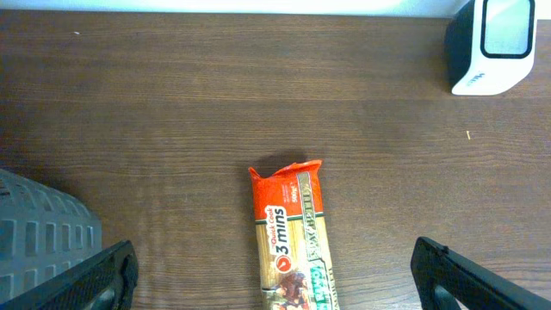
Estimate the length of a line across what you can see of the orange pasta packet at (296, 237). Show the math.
Real size ≈ 8.2 cm
Endpoints: (257, 243), (326, 234)
Size in pixels = √((326 - 257)² + (243 - 234)²) = 70 px
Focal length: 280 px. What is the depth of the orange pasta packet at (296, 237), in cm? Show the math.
Distance from the camera = focal length × real size / size in pixels = 280 × 8.2 / 70 = 32.8 cm
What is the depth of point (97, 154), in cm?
36.6
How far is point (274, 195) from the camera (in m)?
0.332
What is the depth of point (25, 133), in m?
0.366
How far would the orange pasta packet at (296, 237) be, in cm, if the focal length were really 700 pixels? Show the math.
Distance from the camera = focal length × real size / size in pixels = 700 × 8.2 / 70 = 82.0 cm
